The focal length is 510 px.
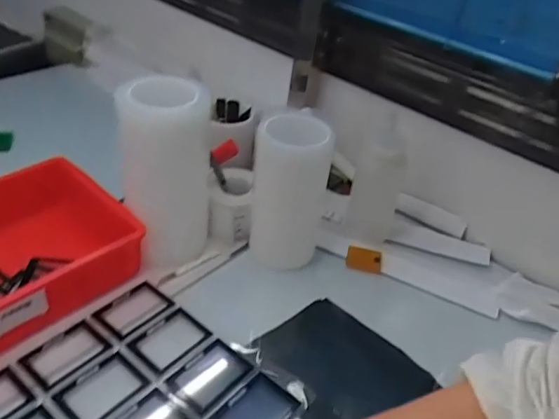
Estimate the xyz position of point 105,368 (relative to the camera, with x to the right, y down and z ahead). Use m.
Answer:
(-0.193, 0.177, 0.571)

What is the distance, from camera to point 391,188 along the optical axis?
780mm

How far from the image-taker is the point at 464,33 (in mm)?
698

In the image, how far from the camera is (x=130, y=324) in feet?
2.058

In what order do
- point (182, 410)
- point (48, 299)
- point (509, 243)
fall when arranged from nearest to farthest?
point (182, 410), point (48, 299), point (509, 243)

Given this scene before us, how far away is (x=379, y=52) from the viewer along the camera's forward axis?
0.784m

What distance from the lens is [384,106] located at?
2.801ft

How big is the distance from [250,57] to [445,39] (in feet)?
1.445

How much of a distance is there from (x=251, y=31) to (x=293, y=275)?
51.9 cm

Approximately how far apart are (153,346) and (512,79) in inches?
22.60

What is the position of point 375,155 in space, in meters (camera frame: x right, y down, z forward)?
(0.137, -0.077, 0.733)

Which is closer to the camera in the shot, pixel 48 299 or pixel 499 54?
pixel 48 299

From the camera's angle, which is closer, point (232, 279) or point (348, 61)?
point (232, 279)

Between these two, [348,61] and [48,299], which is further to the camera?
[348,61]

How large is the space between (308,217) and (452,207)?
22.5cm

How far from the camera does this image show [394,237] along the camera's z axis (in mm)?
810

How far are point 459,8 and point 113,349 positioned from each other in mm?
588

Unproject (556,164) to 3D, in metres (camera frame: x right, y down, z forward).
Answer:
(0.362, -0.059, 0.671)

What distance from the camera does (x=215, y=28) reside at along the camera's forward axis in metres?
1.060

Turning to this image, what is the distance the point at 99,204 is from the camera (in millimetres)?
699

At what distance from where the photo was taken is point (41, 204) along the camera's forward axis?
71.2cm

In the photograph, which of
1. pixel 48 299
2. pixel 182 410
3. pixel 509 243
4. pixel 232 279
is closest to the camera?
pixel 182 410

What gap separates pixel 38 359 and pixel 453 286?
21.24 inches
